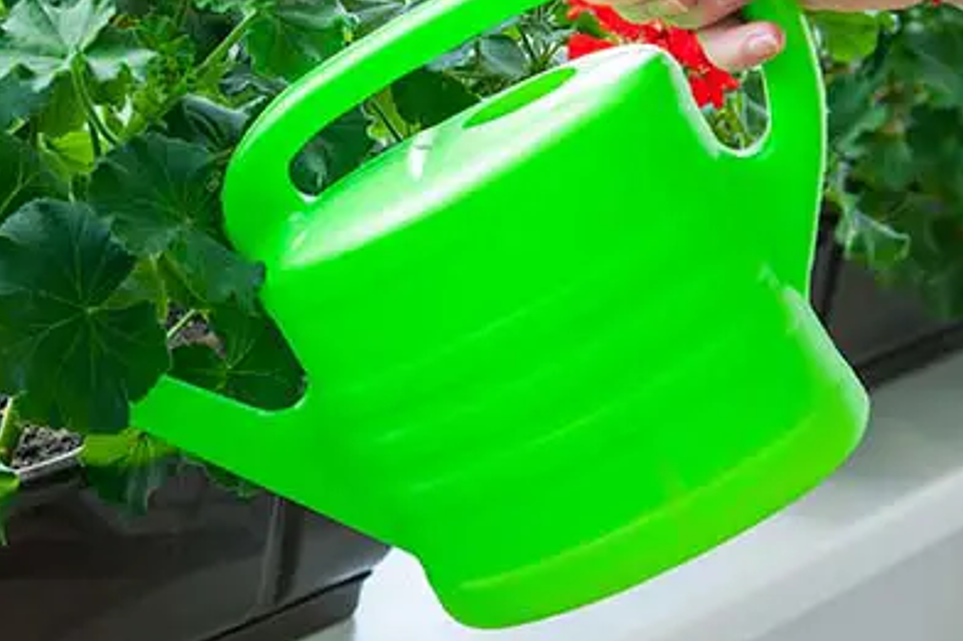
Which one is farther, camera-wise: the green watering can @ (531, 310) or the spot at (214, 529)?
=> The spot at (214, 529).
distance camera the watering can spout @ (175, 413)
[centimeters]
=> About 113.0cm.
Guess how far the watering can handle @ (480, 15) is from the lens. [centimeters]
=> About 107.0cm.
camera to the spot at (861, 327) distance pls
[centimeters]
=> About 174.4cm.
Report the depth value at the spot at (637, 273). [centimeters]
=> About 103.9cm.
